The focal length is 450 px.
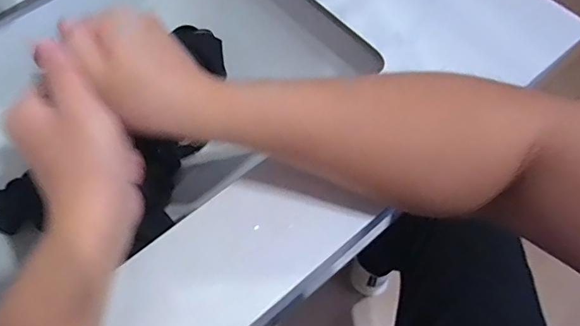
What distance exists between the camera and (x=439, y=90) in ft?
1.09

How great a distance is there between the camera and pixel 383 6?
0.48 meters

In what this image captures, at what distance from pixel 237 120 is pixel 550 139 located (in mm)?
192

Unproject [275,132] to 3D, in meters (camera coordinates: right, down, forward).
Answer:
(-0.011, -0.021, 0.303)

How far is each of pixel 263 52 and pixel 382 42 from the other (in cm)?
15.9

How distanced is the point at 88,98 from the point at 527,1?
0.44 m

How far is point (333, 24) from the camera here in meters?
0.47

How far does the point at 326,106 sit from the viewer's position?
309mm

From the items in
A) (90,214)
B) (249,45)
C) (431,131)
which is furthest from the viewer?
(249,45)

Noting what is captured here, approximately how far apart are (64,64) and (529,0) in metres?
0.45

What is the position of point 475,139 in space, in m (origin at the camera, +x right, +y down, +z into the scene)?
(0.119, -0.017, 0.323)

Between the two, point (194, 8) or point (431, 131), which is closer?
point (431, 131)

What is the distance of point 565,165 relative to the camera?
0.30m

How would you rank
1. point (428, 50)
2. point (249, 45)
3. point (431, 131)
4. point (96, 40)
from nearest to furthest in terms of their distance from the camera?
point (96, 40)
point (431, 131)
point (428, 50)
point (249, 45)

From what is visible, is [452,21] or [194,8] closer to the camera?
[452,21]

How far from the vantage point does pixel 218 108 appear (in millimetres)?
293

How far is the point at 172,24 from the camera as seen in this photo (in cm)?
60.5

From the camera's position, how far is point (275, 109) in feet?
0.98

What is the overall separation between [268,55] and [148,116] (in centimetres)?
28.7

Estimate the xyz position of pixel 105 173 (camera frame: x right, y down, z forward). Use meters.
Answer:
(-0.113, 0.006, 0.263)

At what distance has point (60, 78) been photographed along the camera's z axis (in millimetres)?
263

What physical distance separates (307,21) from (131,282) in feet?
1.05

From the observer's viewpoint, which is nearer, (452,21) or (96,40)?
(96,40)
